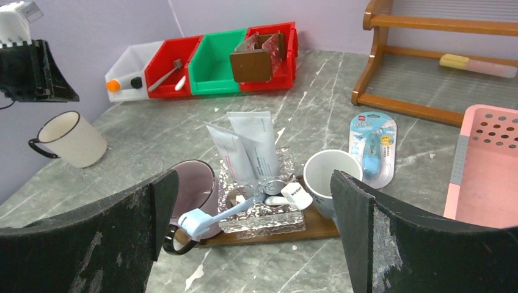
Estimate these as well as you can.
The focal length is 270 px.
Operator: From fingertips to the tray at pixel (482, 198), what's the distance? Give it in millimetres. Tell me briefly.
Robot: From the end effector fingertips to the tray at pixel (482, 198) it is 384 millimetres.
